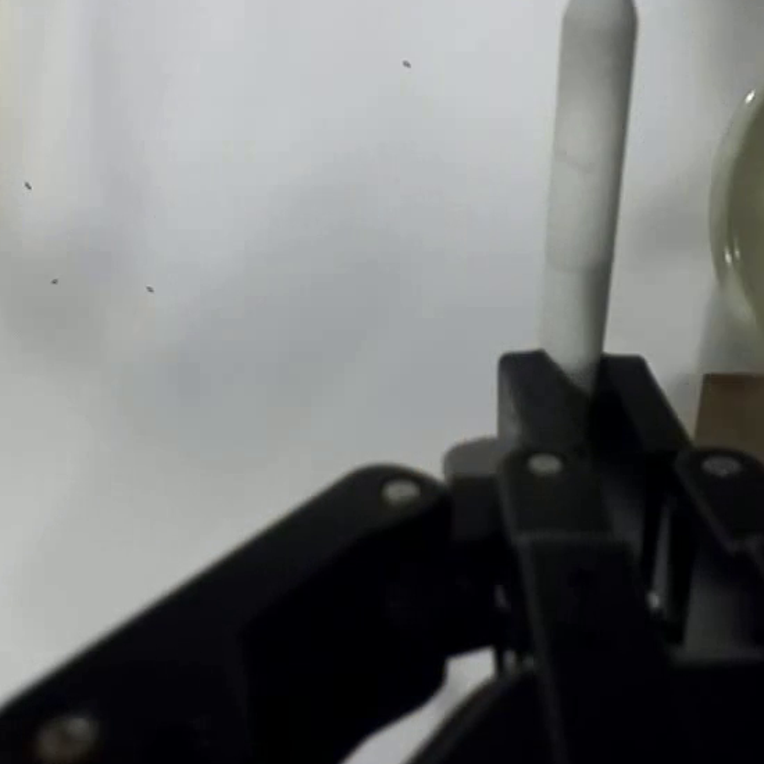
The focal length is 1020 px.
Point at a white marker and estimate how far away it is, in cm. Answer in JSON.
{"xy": [596, 54], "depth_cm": 14.6}
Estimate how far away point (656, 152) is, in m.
0.347
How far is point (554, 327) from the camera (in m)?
0.164
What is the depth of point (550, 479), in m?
0.125
